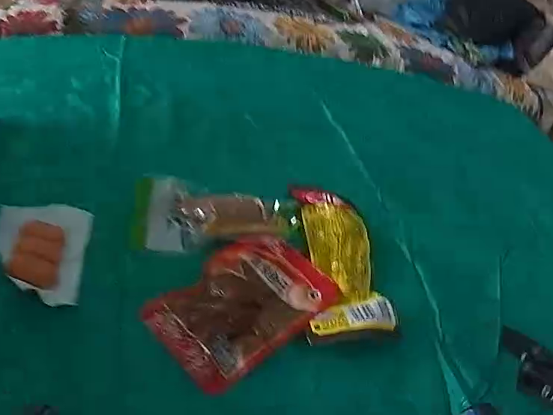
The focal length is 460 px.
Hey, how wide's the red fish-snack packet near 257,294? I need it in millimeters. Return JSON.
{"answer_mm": 81}

